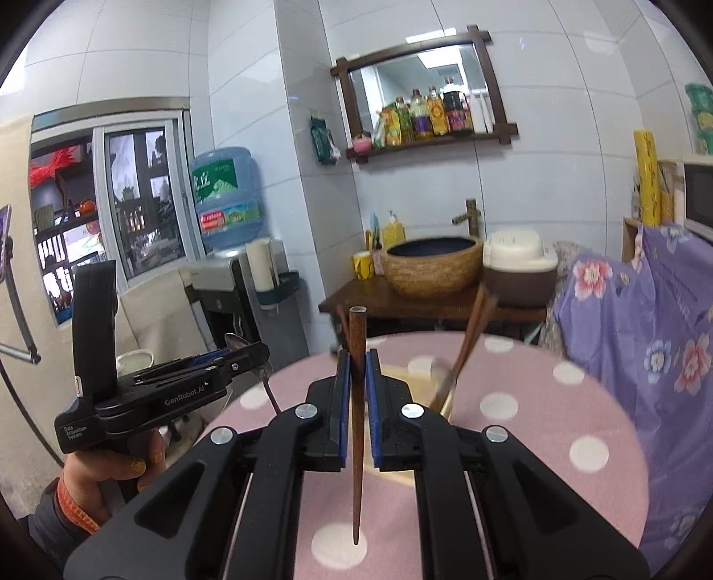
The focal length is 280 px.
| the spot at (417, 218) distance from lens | 121 cm |
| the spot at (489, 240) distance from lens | 75 cm |
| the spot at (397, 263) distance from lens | 87 cm |
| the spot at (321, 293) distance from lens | 110 cm |
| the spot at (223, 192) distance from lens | 86 cm |
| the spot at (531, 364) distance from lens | 47 cm |
